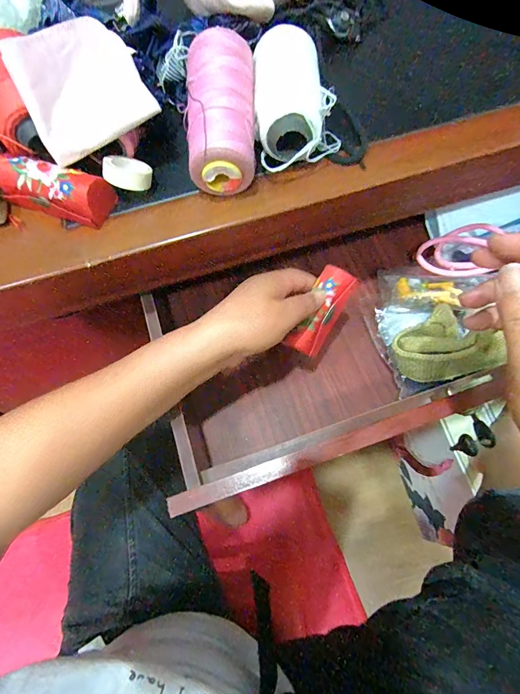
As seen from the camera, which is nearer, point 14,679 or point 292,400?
point 14,679

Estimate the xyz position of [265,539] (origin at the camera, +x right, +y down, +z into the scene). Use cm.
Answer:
(1.3, 46.9, 85.1)

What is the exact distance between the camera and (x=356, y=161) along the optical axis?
0.285m

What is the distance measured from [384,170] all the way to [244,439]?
28.7 cm

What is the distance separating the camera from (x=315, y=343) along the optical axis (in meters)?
0.347

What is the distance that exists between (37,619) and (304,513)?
67.4cm

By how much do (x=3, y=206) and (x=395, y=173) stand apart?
317 millimetres

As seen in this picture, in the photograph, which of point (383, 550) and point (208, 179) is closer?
point (208, 179)

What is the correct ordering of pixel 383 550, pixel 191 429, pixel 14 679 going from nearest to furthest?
1. pixel 14 679
2. pixel 191 429
3. pixel 383 550

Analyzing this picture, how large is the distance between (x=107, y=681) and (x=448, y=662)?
28.6 cm

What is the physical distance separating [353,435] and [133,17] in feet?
1.346

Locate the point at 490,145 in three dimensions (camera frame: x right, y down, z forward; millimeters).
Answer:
(187, -163, 283)

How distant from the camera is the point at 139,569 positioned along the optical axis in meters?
0.440

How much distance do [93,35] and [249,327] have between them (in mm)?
237

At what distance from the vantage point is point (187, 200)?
282mm

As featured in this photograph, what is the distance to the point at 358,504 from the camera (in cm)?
86.8

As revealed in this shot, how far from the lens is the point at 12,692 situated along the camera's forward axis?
0.201m

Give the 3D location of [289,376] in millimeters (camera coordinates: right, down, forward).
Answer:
(35, 35, 414)

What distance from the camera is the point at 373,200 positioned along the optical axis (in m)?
0.297

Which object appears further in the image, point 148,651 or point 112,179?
point 148,651

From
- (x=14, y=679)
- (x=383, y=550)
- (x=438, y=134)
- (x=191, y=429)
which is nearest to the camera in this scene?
(x=14, y=679)

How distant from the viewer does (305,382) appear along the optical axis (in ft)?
1.339

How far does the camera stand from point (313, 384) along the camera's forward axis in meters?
0.407
